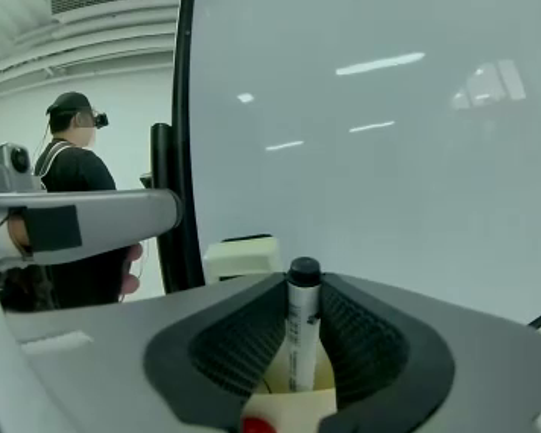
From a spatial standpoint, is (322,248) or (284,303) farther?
(322,248)

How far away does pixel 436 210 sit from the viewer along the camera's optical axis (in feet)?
0.663

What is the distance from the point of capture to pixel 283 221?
0.717ft

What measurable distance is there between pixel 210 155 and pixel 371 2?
268mm

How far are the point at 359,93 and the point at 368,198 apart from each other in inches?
4.33

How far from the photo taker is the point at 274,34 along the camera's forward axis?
20.0 cm

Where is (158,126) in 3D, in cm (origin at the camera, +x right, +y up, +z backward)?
(-11.5, 8.5, -21.1)

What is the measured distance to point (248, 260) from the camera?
165 millimetres

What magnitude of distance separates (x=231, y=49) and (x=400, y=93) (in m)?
0.193

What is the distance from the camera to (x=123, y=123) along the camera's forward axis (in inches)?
80.37

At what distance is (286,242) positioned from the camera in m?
0.220

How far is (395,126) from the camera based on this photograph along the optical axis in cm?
20.0

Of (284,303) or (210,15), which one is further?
(210,15)

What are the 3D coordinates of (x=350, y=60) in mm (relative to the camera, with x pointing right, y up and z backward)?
(83, 165, -196)

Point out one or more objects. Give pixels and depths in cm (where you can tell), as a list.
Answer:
- black cap [304, 272]: 10.9 cm
- box [287, 429]
- person [75, 175]

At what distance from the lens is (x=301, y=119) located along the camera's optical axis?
20.8cm

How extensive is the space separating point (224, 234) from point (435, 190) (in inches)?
8.62
